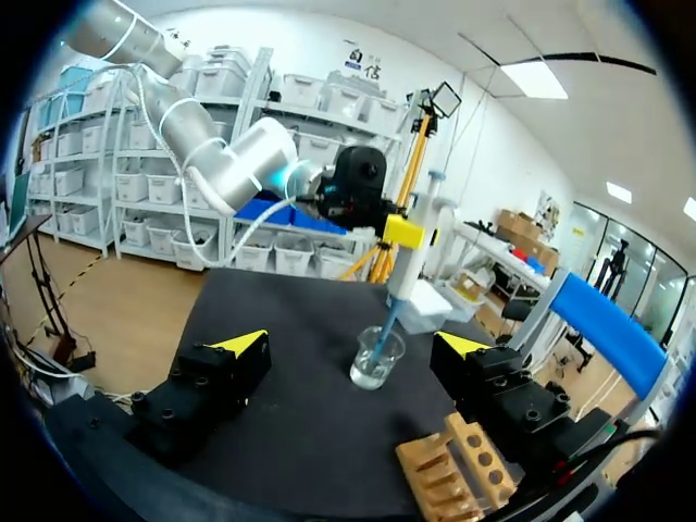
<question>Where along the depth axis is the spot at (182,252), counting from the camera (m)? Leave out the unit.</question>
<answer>1.348</answer>
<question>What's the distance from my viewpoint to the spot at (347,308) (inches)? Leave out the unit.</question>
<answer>19.6</answer>
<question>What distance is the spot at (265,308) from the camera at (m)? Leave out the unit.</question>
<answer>0.420</answer>
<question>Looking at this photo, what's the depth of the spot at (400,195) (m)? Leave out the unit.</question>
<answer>1.586</answer>
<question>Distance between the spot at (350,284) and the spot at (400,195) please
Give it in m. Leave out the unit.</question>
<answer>1.159</answer>
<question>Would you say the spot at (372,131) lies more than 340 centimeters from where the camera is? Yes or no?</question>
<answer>no</answer>
